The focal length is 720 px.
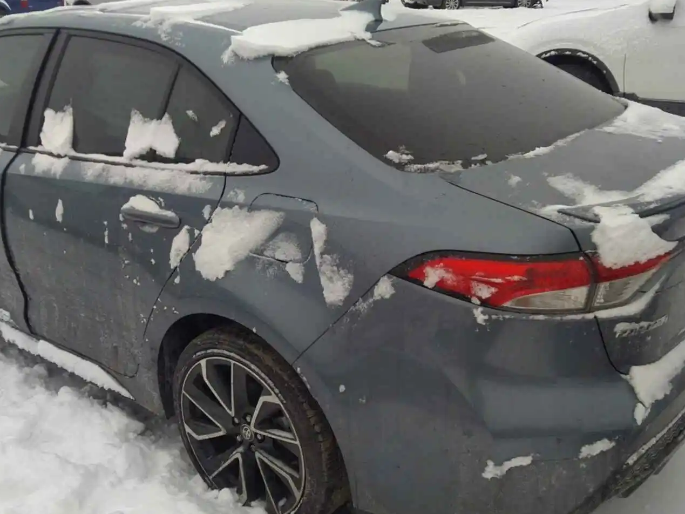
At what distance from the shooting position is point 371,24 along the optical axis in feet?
9.11

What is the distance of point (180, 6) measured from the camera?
290 centimetres

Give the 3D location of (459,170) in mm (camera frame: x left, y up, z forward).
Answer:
(-324, 240, 2055)

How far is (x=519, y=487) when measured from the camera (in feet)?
6.32

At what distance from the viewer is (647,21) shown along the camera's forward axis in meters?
6.14

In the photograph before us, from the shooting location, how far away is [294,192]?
213 cm

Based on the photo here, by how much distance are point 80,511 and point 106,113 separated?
1.45 metres

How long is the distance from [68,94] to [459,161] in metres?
1.63

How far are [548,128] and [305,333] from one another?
1.07m

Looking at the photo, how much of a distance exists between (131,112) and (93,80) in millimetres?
283

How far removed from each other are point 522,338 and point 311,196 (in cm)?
71

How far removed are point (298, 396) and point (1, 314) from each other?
5.79 feet

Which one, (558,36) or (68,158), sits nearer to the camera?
(68,158)

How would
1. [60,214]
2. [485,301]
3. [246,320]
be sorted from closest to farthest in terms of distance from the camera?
1. [485,301]
2. [246,320]
3. [60,214]

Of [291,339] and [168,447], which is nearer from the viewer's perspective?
[291,339]

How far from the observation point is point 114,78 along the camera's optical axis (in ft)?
8.85

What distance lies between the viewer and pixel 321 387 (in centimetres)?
211

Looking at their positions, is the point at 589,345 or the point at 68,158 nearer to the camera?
the point at 589,345

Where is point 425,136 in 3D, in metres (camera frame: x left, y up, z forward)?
(-0.25, 0.36, 2.21)

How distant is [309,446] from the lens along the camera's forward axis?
7.30 ft

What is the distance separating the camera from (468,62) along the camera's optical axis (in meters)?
2.72

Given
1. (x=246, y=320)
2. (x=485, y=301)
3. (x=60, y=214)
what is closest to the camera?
(x=485, y=301)

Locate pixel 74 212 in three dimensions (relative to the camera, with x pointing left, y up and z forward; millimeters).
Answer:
(1008, 167, 2657)
